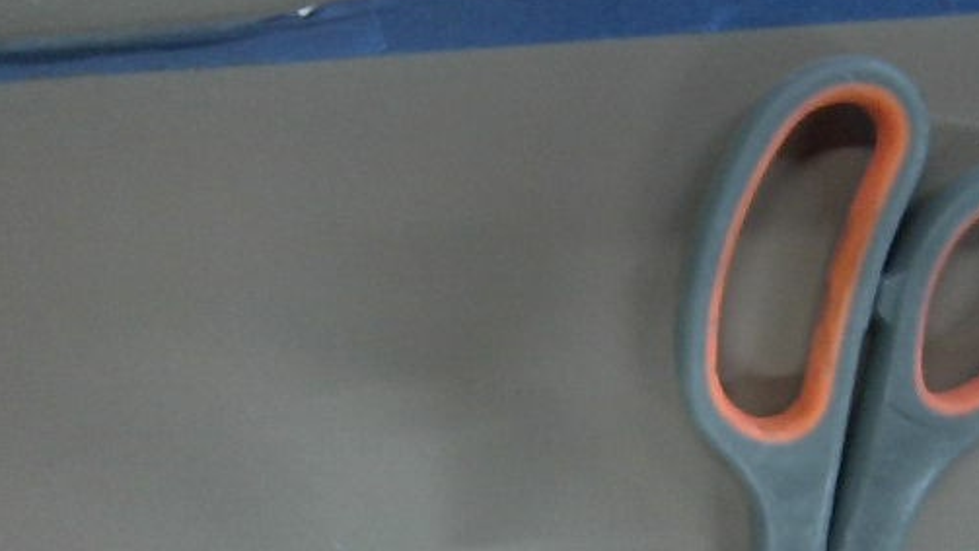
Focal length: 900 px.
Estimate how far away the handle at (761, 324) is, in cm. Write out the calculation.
True size ~ 3.2 cm
Edges: (684, 305), (858, 349)
Apparent size = sqrt((858 - 684)**2 + (349 - 305)**2) = 179 px
Depth = focal length * true size / apparent size = 900 * 3.2 / 179 = 16.1 cm
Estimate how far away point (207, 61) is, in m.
0.15
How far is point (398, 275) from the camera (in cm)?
16.4
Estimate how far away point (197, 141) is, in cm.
15.7
